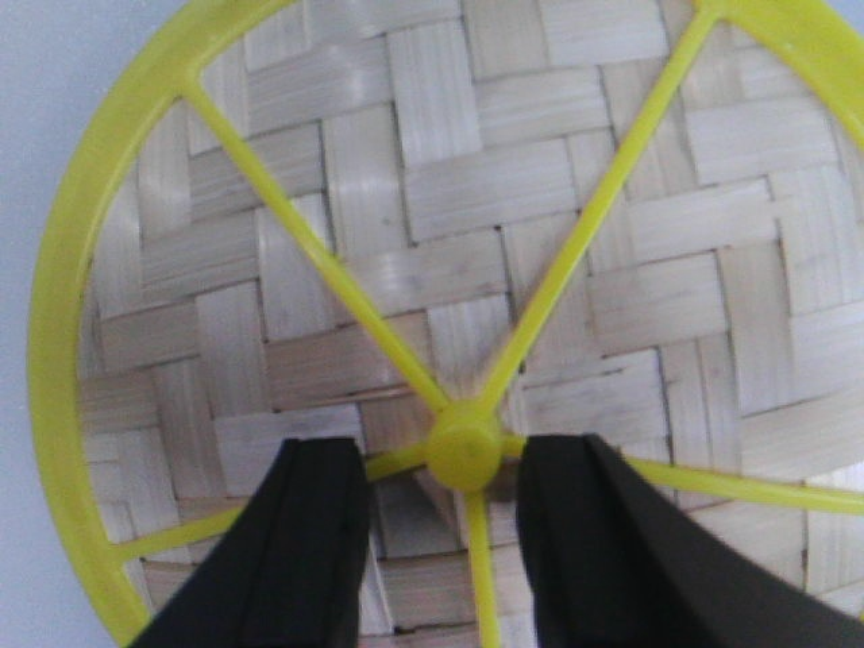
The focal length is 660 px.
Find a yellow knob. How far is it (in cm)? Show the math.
Location: (466, 444)
Endpoints: (447, 484), (483, 412)
Apparent span = √((483 − 447)² + (484 − 412)²) = 80 px
Real span ≈ 1.5 cm
Depth = focal length × real span ÷ apparent span = 660 × 1.5 ÷ 80 = 12.4 cm
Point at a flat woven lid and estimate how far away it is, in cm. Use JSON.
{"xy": [471, 243], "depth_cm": 13.4}
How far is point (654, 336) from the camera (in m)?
0.13
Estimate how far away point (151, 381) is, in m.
0.15
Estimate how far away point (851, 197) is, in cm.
13.7
